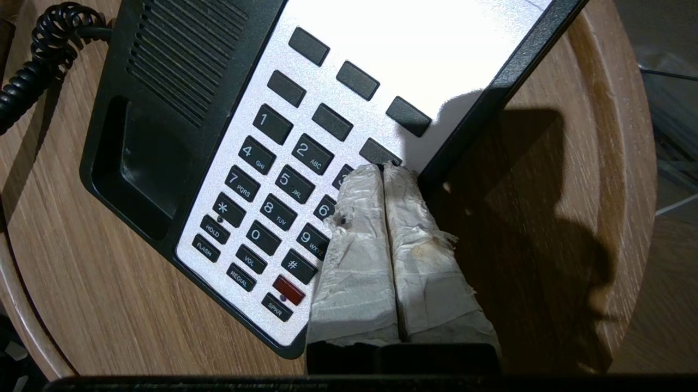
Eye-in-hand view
camera to the spot at pixel (53, 181) distance pls
8.4 in.
Where along the depth axis is the spot at pixel (439, 72), counting from the camera?
4.6 in.
Tell me the distance from the camera to the spot at pixel (519, 28).
4.2 in.
Roughly how far is the spot at pixel (18, 108) from the spot at pixel (439, 72) in the actual scene?
9.4 in.
Along the viewing direction, how far away is the spot at pixel (18, 108)?
8.0 in.
